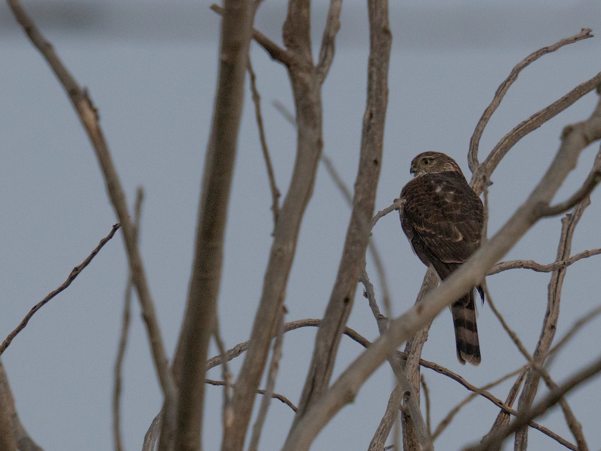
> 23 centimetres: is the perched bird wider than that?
no
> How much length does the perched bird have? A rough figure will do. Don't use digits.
twenty-nine centimetres
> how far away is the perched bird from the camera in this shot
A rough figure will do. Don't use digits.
one hundred seventy-four centimetres
